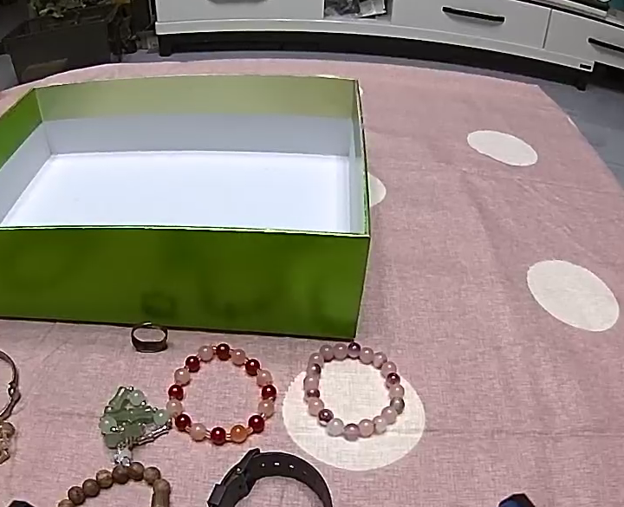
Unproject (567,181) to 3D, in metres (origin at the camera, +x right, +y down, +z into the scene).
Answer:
(0.238, -0.075, 0.460)

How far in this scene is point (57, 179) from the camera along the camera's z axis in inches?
16.35

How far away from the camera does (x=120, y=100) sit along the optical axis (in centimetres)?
41.7

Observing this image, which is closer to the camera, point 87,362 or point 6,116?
point 87,362

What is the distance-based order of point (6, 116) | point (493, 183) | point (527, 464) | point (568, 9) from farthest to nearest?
point (568, 9)
point (493, 183)
point (6, 116)
point (527, 464)

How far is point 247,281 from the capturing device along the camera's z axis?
27.0 centimetres

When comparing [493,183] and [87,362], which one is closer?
[87,362]

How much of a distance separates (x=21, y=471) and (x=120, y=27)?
6.246 ft

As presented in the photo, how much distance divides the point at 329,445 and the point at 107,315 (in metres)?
0.147

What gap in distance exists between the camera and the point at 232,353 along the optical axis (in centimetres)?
28.1

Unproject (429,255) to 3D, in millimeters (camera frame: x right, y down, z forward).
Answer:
(80, 0, 358)

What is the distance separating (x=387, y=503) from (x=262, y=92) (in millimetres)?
317

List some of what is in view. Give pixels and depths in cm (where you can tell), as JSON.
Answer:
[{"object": "pale pink bead bracelet", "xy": [354, 398]}, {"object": "green box", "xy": [140, 281], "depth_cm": 27.2}, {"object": "dark ring", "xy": [147, 337]}, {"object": "red-and-pink bead bracelet", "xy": [223, 407]}]

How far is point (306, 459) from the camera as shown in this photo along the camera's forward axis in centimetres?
23.8

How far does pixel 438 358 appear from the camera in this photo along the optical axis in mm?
291

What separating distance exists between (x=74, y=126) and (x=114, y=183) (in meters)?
0.078

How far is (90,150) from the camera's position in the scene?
446 mm

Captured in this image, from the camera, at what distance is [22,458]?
22.6cm
